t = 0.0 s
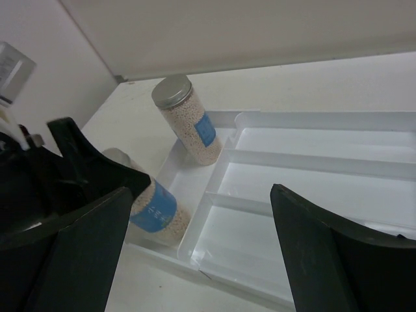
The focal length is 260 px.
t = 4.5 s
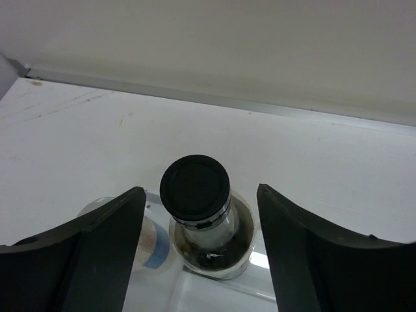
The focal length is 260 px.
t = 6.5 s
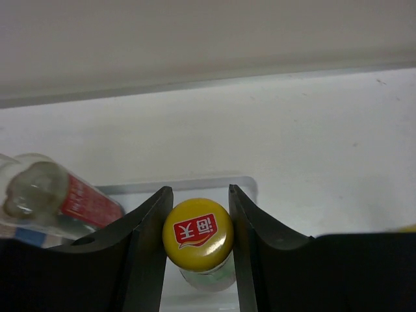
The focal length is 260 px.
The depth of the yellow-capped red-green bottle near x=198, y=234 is 3.9 inches.
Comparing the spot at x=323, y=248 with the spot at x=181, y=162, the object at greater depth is the spot at x=181, y=162.
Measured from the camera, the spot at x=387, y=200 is 13.9 inches away.
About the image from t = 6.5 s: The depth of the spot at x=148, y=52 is 17.2 inches.
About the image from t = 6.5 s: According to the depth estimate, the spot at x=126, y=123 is 17.6 inches from the camera.
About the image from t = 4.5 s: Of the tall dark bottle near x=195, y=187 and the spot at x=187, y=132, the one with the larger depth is the spot at x=187, y=132.
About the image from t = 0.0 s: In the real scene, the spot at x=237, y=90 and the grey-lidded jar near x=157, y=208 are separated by 13.6 inches, point to point.
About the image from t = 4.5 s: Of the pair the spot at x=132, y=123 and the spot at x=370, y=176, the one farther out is the spot at x=132, y=123.
